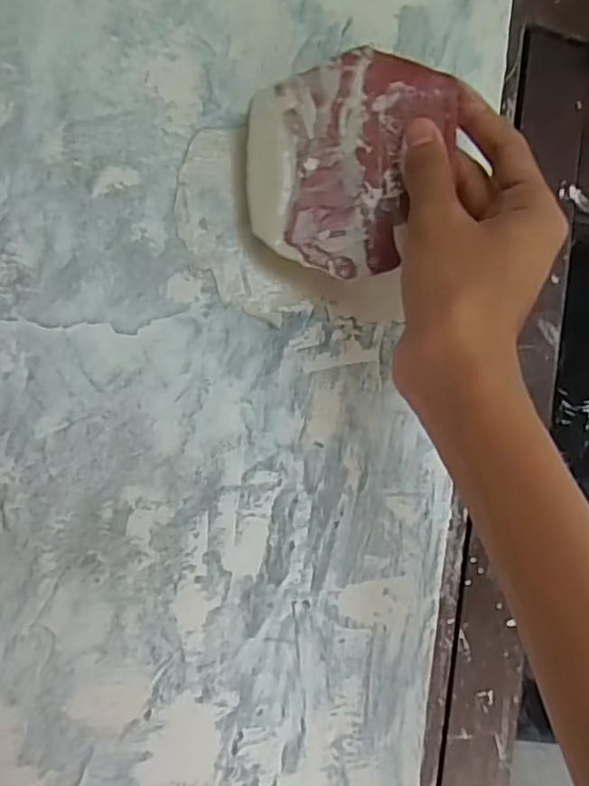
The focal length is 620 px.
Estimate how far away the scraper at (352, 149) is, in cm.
28.4
